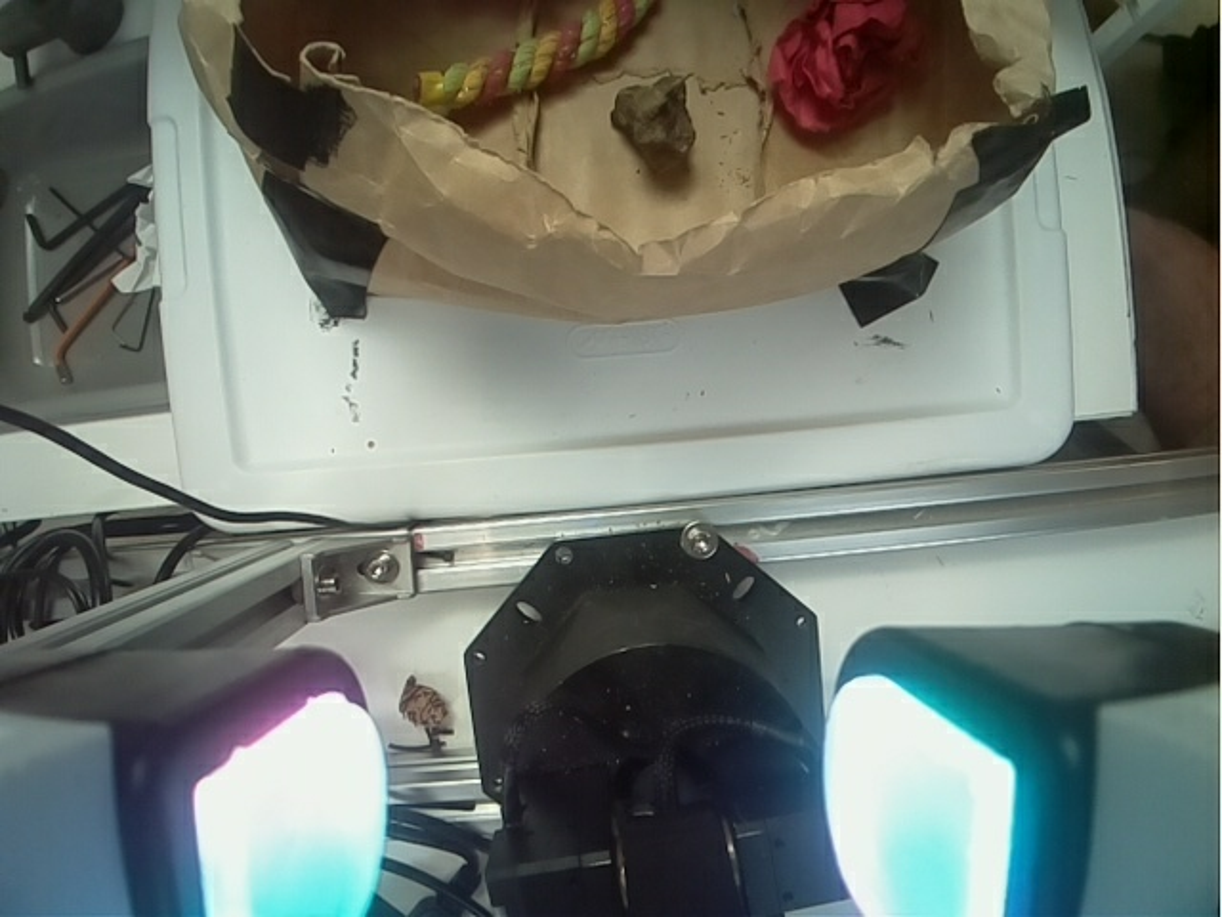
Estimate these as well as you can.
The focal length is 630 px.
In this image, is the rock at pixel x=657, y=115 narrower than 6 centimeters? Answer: Yes
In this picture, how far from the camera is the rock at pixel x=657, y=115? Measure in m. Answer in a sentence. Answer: The distance between the lens and the rock at pixel x=657, y=115 is 0.252 meters.
